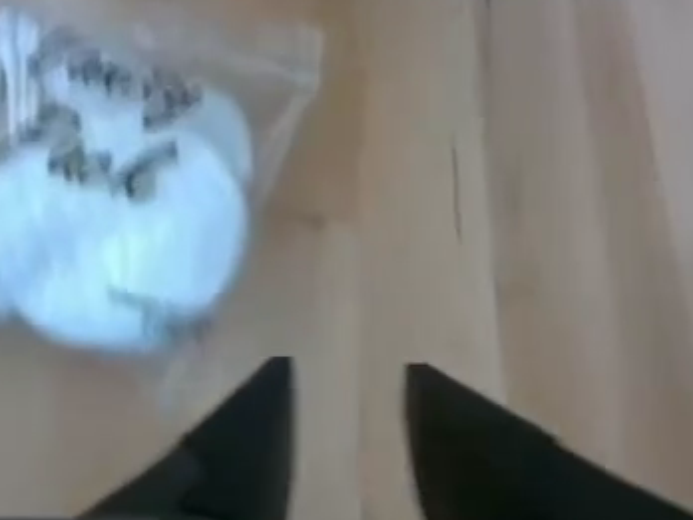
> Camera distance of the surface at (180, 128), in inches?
6.0
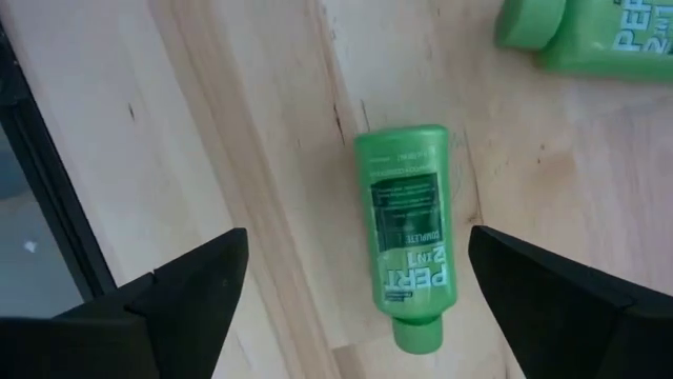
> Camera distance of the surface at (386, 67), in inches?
5.9
